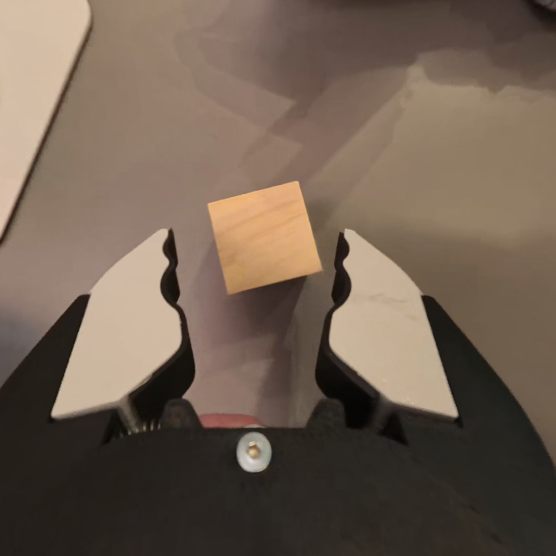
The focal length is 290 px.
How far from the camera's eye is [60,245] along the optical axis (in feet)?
0.629

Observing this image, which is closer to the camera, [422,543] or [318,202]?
[422,543]

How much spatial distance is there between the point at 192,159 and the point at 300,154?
0.078 m

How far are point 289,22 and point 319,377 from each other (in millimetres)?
252

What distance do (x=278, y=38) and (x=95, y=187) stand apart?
6.94 inches

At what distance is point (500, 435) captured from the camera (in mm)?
62

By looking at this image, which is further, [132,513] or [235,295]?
[235,295]

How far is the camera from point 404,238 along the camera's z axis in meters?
0.205

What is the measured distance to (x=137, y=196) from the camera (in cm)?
19.5

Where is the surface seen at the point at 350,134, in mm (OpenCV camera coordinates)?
(52, -106, 203)

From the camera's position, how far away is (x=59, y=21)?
188 millimetres

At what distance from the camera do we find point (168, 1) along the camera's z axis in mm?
196

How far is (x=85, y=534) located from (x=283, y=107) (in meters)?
0.230

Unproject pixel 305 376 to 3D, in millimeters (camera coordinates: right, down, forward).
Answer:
(17, 64, 201)

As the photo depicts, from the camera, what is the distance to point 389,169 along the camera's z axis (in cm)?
20.5

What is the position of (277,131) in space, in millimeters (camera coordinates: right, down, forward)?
(-1, -109, 201)

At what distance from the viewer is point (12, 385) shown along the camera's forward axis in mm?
61

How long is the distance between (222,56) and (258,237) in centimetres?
15.7

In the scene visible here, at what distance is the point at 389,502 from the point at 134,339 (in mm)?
62

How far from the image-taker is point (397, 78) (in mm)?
205

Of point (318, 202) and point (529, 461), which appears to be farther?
point (318, 202)
